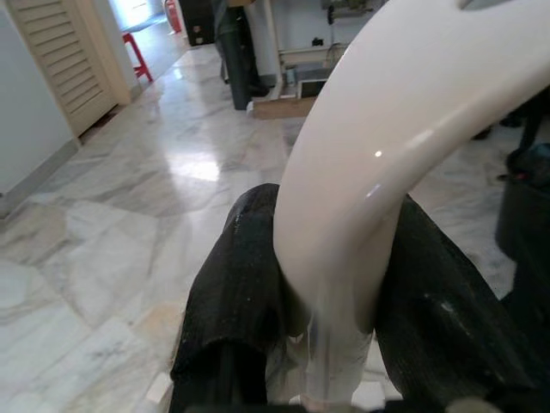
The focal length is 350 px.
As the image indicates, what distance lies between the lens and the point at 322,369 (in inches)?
3.12

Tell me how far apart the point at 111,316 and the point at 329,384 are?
3.799 feet

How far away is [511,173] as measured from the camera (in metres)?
0.93

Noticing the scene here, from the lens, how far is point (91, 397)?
0.89 m

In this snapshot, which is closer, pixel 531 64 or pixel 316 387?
pixel 531 64

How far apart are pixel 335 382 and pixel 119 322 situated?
44.33 inches

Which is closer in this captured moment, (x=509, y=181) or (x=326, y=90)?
(x=326, y=90)

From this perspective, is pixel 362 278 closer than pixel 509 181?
Yes

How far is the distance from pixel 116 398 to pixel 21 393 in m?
0.27

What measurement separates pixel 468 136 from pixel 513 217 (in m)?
1.09

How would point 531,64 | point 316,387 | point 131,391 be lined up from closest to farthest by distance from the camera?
point 531,64 < point 316,387 < point 131,391

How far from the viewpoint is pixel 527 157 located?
956 mm

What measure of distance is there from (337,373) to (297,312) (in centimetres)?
3.0

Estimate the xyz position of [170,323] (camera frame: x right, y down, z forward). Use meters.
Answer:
(-0.300, 0.354, 1.022)

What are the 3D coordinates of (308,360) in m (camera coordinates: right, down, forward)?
(0.008, 0.034, 0.076)

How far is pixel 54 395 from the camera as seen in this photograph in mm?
907

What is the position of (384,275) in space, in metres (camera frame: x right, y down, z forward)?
(0.021, 0.013, 0.064)

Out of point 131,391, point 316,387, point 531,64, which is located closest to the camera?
point 531,64

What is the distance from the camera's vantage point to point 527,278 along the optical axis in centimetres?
79.8

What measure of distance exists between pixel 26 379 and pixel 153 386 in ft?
1.23

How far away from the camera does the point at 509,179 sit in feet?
3.09

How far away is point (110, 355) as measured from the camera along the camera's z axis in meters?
0.97

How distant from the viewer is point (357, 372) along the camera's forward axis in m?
0.10
